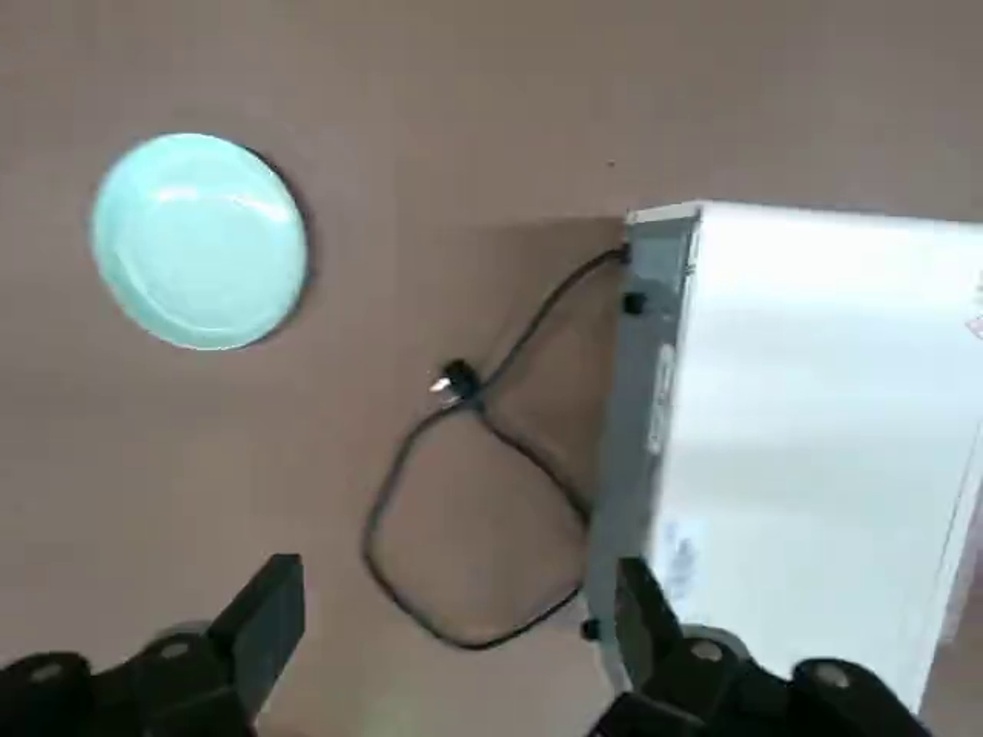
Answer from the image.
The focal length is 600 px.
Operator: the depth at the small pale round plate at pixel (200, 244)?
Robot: Roughly 0.527 m.
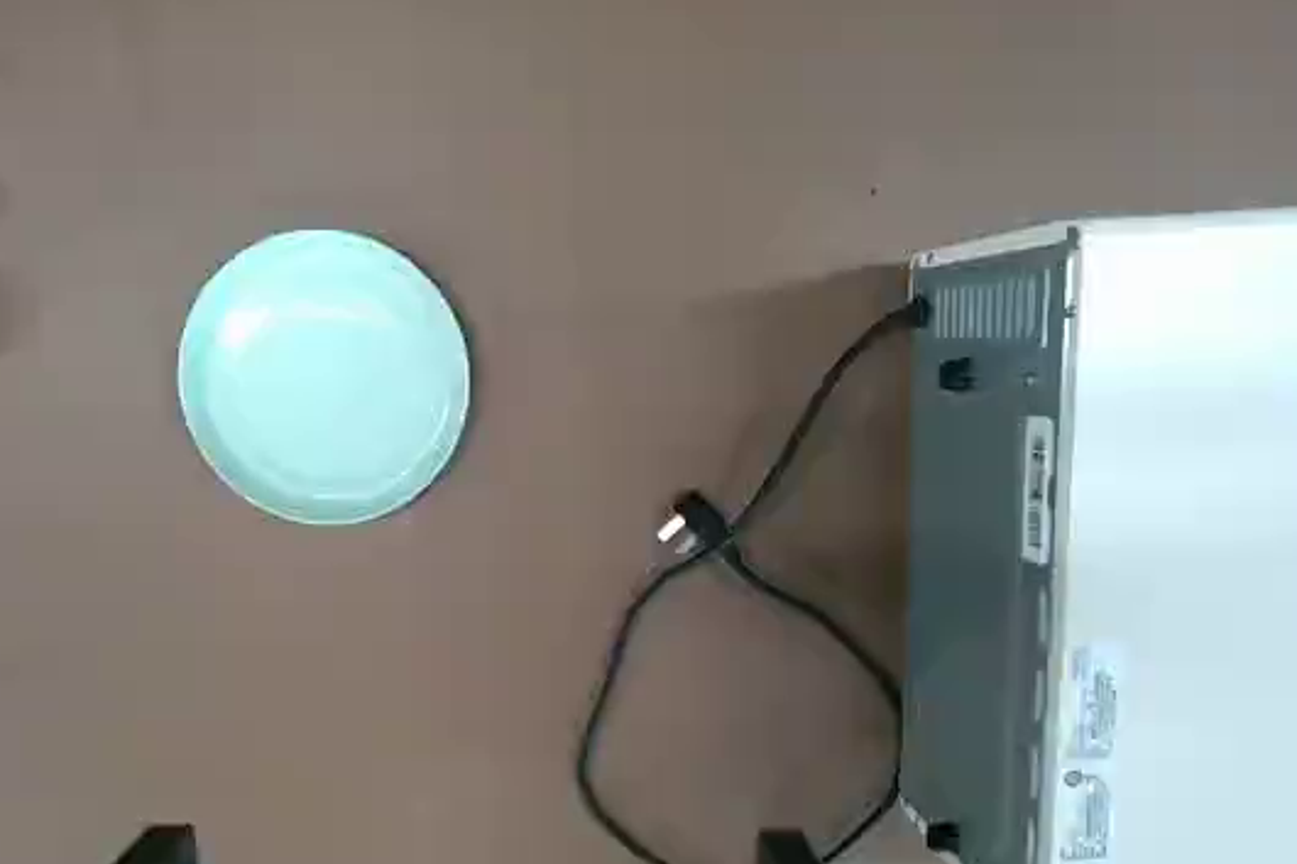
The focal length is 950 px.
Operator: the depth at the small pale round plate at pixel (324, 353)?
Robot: Roughly 0.607 m.
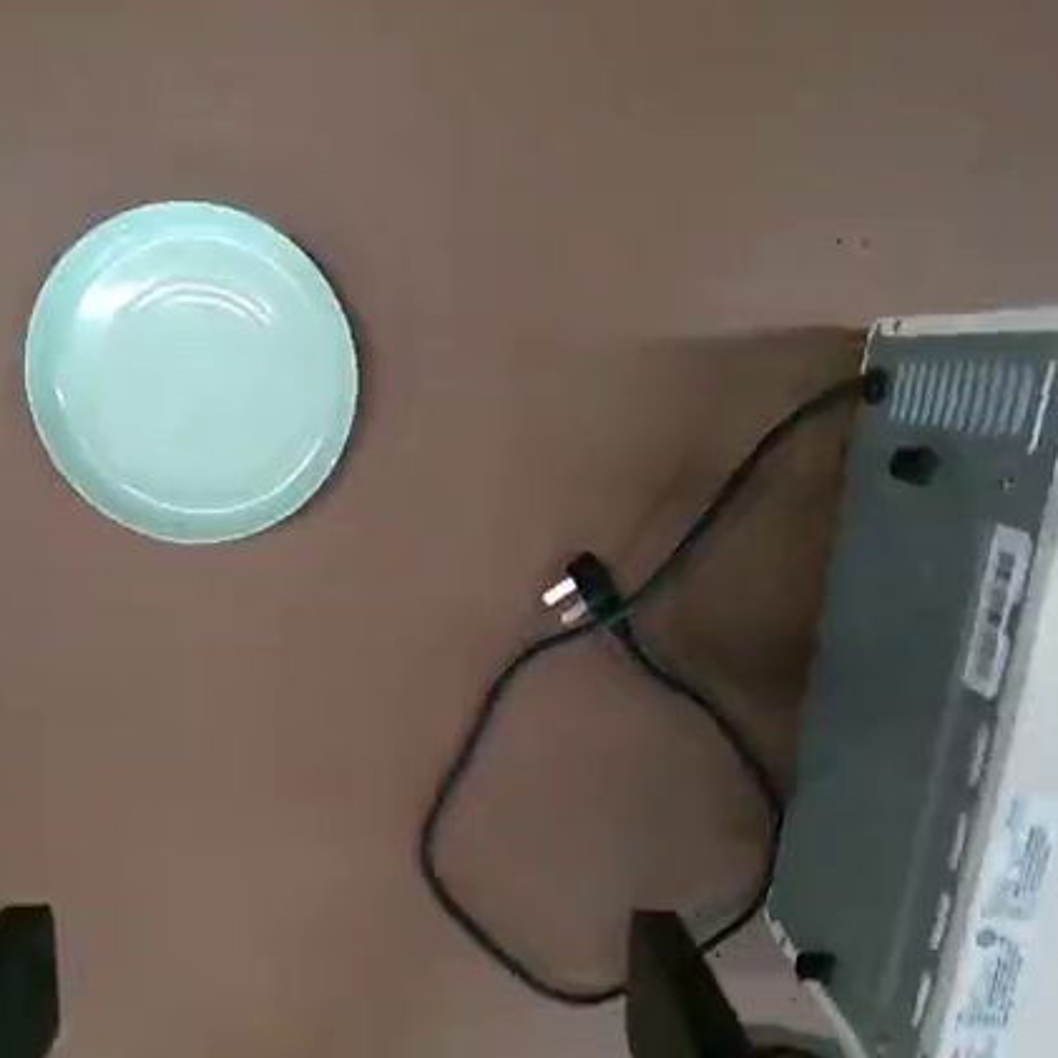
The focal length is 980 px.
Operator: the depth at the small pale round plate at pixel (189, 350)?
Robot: Roughly 0.546 m.
